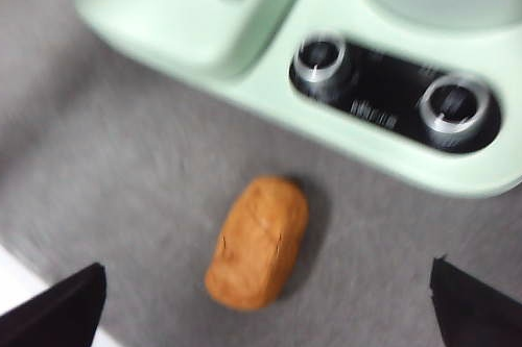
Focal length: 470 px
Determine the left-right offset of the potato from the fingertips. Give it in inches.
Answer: left: 0.2 inches
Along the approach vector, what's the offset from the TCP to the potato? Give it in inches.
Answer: ~6.2 inches
